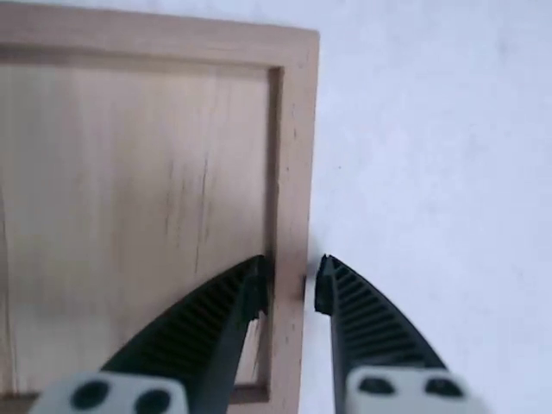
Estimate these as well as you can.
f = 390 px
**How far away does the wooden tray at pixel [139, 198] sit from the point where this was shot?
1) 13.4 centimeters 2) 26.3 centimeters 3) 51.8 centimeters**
1

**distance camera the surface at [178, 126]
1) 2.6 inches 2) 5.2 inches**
2

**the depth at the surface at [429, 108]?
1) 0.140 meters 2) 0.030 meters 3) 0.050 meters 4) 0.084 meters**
1

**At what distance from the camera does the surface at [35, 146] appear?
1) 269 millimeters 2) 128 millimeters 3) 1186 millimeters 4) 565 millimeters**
2

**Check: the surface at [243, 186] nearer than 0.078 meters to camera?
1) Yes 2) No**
2

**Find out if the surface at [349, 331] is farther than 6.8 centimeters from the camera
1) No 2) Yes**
2

